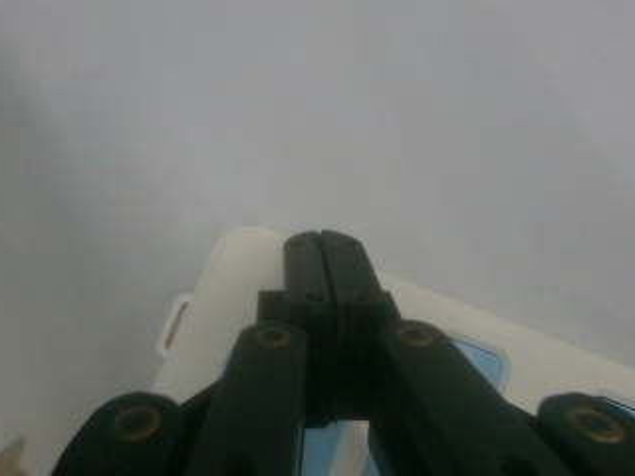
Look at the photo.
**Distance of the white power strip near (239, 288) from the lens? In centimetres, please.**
11.6 centimetres.

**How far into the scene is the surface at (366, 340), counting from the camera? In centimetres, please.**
8.0 centimetres.

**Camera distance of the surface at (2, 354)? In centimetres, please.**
13.2 centimetres.

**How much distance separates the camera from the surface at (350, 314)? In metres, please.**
0.079 metres.

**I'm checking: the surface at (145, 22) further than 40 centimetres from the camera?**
No.

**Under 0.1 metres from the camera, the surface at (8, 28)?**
No.

